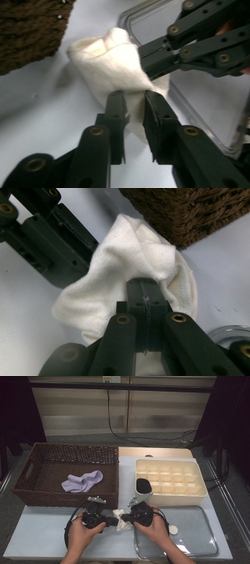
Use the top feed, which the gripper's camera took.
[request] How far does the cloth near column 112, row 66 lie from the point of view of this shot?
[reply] roughly 8.5cm
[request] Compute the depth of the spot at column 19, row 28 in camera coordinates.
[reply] roughly 8.1cm
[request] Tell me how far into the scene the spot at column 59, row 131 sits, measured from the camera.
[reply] roughly 11.3cm
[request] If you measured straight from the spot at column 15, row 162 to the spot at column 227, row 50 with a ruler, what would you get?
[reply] roughly 14.5cm
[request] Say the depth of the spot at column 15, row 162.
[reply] roughly 9.5cm
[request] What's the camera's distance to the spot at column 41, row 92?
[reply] roughly 11.5cm
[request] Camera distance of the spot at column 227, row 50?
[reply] roughly 10.9cm
